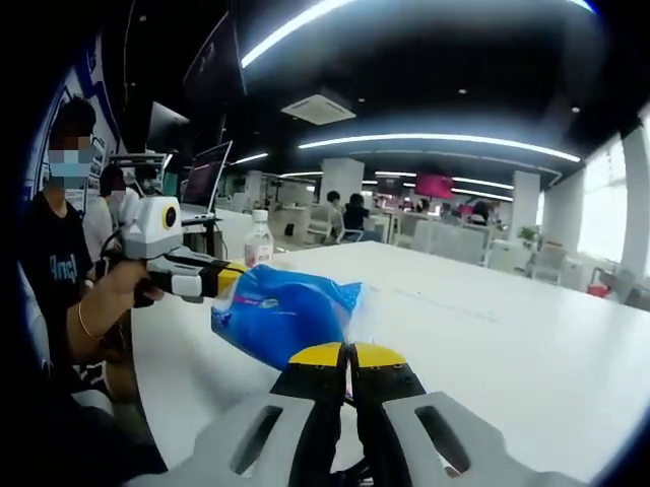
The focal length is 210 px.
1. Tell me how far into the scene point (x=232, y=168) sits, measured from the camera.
4.80 metres
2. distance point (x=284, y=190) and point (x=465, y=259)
4.66 metres
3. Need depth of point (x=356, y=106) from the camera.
3.08 metres
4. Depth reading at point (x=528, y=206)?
3.68 metres
